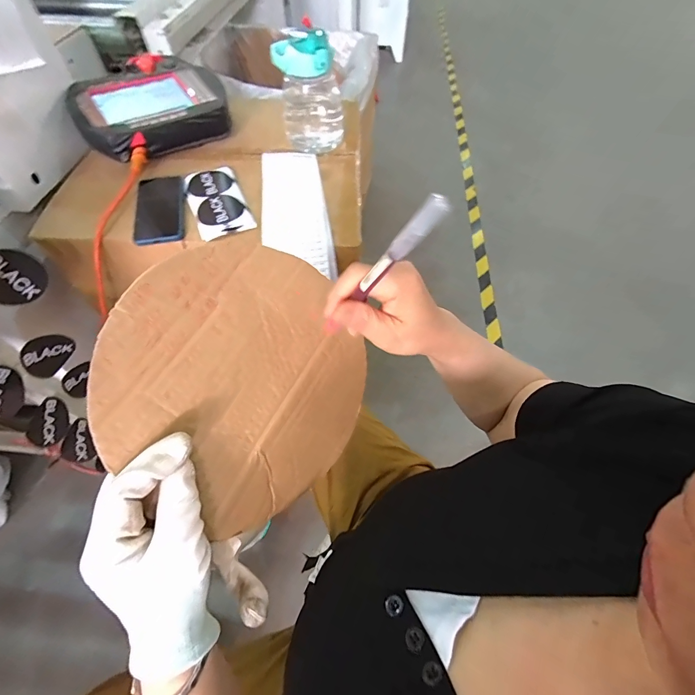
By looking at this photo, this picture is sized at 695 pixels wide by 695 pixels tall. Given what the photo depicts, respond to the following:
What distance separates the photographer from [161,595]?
0.219 m

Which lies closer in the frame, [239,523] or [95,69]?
[239,523]

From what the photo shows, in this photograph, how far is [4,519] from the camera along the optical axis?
87.5 centimetres

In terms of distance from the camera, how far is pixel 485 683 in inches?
6.68

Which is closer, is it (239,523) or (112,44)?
(239,523)

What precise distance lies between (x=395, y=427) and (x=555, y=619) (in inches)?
32.10

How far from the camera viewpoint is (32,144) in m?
0.619

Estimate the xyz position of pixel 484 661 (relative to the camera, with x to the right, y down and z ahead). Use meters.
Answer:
(0.069, 0.159, 0.178)

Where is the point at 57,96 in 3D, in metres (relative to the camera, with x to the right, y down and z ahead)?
(-0.529, -0.459, 0.642)

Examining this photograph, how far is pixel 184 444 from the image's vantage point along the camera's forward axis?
0.773 feet

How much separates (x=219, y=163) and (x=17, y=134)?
32.0 centimetres

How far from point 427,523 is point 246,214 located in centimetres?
54.4

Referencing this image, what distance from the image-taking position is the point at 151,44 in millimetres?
764

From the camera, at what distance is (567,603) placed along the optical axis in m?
0.179

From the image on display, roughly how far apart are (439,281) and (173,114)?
916 millimetres

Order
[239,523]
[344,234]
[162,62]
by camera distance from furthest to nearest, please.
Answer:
1. [162,62]
2. [344,234]
3. [239,523]

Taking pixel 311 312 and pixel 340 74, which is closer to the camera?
pixel 311 312

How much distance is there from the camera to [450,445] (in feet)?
3.200

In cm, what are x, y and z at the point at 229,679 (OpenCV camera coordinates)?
(-8.6, 24.1, 25.5)

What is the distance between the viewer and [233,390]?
0.281 metres

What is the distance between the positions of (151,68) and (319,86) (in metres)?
0.353

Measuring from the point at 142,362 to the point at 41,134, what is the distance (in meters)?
0.687

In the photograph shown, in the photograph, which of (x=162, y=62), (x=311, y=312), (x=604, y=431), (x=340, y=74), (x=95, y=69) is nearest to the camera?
(x=604, y=431)
